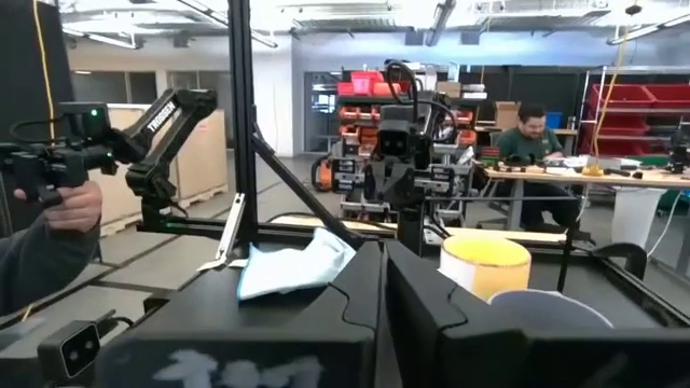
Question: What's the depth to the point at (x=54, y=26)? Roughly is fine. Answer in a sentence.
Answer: The point at (x=54, y=26) sits 228 cm from the camera.

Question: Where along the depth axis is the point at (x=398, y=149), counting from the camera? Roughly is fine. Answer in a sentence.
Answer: Looking through the camera, the point at (x=398, y=149) is about 53 cm away.

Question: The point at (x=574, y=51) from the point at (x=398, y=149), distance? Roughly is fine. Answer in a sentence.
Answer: The estimated distance from the point at (x=398, y=149) to the point at (x=574, y=51) is 526 cm.

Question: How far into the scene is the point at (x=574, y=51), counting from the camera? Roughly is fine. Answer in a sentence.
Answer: The point at (x=574, y=51) lies at roughly 451 cm from the camera.

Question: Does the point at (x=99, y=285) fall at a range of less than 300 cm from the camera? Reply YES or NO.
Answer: YES

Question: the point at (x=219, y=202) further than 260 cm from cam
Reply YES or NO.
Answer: YES

